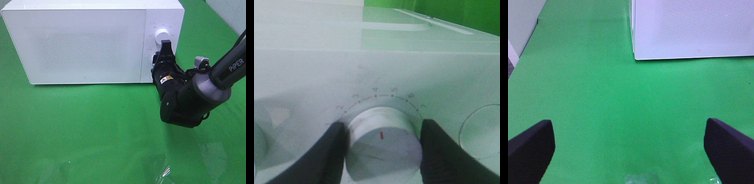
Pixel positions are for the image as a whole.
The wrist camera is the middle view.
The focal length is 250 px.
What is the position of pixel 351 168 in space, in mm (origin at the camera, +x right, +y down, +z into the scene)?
(-12, 34, 114)

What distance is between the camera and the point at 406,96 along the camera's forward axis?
0.396 ft

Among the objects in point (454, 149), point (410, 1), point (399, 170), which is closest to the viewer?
point (454, 149)

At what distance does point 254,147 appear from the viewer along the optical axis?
11.1 centimetres

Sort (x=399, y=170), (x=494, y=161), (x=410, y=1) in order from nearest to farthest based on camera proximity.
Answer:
(x=399, y=170), (x=494, y=161), (x=410, y=1)

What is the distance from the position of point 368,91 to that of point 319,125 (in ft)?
0.097

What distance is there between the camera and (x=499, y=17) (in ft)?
0.618

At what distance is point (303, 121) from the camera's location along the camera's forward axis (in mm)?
119

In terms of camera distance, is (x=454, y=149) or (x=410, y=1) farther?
(x=410, y=1)

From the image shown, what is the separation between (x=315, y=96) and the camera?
4.53 inches

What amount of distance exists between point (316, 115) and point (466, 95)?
75mm

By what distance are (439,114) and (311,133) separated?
0.066 m

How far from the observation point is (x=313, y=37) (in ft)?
0.421

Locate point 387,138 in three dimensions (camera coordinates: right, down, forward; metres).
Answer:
(0.005, 0.020, 0.109)

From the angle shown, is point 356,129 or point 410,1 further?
point 410,1

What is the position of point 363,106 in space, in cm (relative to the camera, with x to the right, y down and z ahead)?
(-0.7, 0.7, 12.0)

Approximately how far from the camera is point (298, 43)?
0.114 metres

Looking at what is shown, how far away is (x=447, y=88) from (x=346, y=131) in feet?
0.178

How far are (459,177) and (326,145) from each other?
0.153ft

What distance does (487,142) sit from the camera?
141 mm

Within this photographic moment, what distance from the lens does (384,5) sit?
1.761 feet

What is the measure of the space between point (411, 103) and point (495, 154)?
0.213ft
